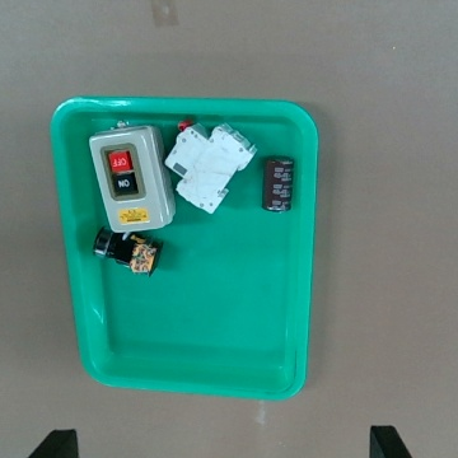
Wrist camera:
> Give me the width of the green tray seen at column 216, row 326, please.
26.1 cm
